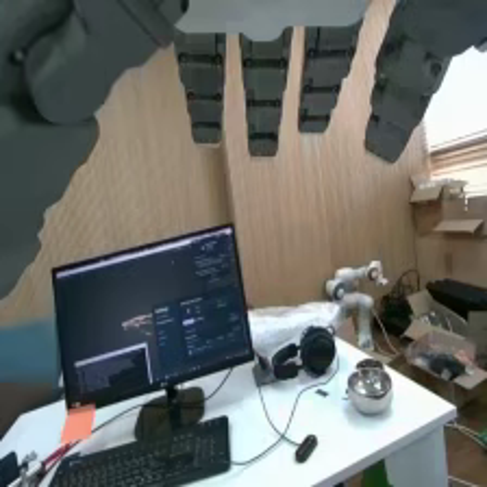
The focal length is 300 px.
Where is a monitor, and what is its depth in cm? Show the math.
Pixel: (153, 316)
Endpoints: (59, 341), (242, 296)
Size in pixels = √((242 - 59)² + (341 - 296)²) = 188 px
Physical size ≈ 53.1 cm
Depth = focal length · physical size / size in pixels = 300 · 53.1 / 188 = 84.7 cm
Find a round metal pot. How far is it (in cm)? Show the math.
Pixel: (370, 388)
Endpoints: (348, 386), (392, 386)
Size in pixels = 392 - 348 = 44 px
Physical size ≈ 10.5 cm
Depth = focal length · physical size / size in pixels = 300 · 10.5 / 44 = 71.6 cm
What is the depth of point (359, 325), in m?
2.68
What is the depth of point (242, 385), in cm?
96.6
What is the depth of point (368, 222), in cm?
311.1
